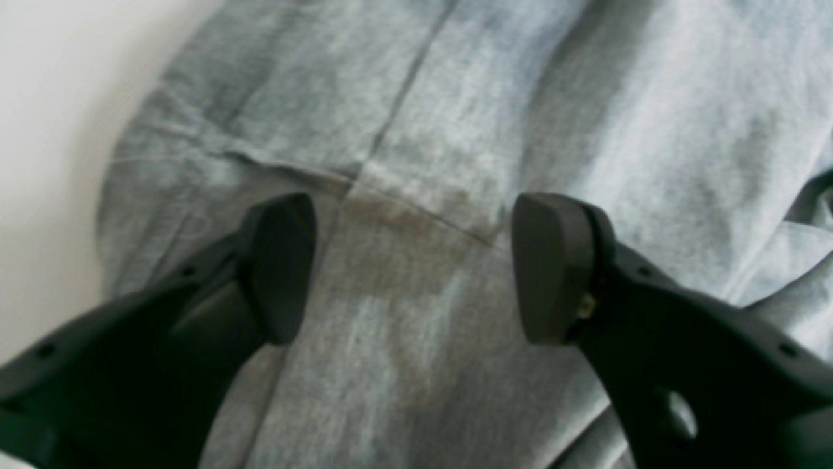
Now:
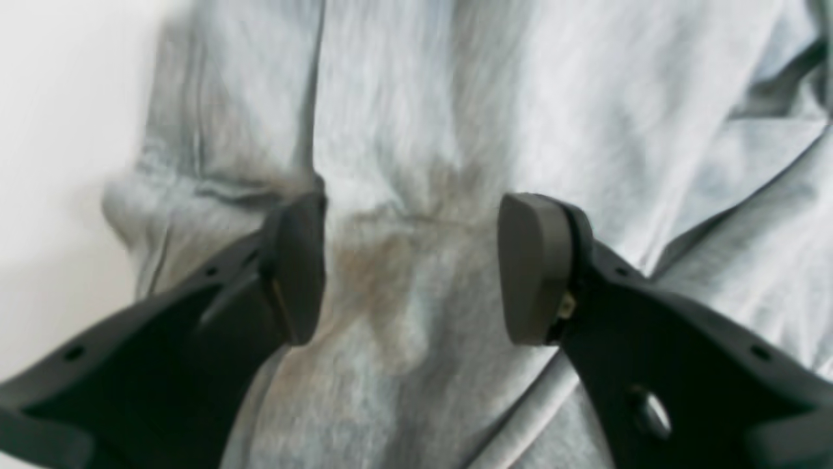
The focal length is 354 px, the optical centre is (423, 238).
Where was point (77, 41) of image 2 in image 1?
out of view
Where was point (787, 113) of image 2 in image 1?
[815, 222]
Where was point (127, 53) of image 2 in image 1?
out of view
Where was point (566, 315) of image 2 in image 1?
on the gripper
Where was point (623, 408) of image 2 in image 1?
on the gripper
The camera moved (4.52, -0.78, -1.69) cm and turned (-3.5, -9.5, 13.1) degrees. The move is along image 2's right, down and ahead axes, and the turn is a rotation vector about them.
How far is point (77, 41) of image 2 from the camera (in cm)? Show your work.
Same point in image 1: out of view, so can't triangulate
Estimated depth ≈ 12.9 cm
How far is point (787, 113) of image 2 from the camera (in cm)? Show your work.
Same point in image 1: (815, 222)
Lens distortion: too large to triangulate
Estimated depth ≈ 14.0 cm
